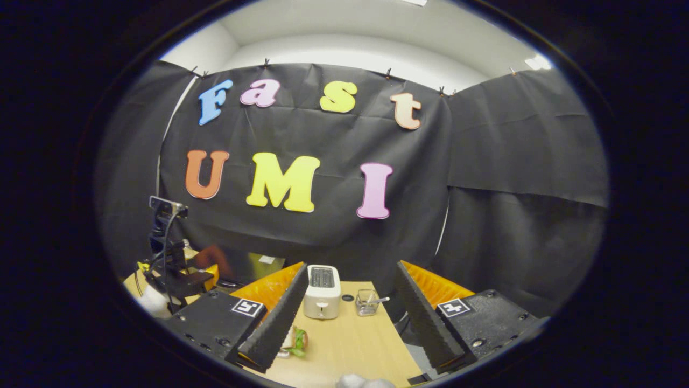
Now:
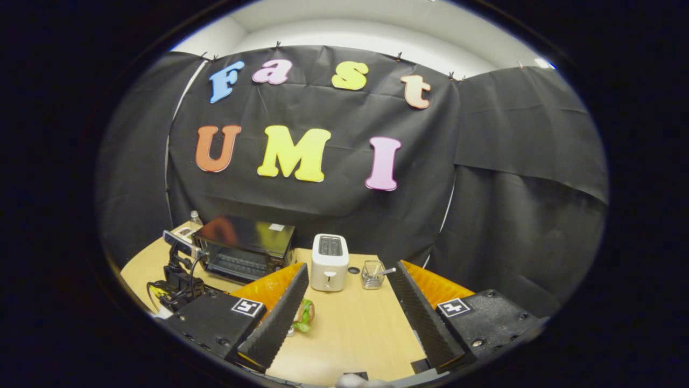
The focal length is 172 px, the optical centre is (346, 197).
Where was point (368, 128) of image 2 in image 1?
[358, 154]
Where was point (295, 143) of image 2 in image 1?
[283, 172]
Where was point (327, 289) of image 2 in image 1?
[320, 317]
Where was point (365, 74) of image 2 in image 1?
[353, 95]
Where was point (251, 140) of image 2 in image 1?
[239, 167]
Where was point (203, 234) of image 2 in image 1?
[197, 261]
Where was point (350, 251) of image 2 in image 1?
[342, 280]
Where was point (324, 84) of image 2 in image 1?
[313, 107]
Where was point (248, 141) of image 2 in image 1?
[236, 168]
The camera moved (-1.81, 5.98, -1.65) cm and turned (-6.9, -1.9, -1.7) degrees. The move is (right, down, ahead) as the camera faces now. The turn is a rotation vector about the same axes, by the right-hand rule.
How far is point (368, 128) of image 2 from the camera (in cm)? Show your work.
Match in image 1: (358, 154)
Lens distortion: too large to triangulate
Depth by eye ≈ 80.5 cm
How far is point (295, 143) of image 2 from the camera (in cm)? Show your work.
Match in image 1: (283, 172)
Lens distortion: too large to triangulate
Depth by eye ≈ 79.7 cm
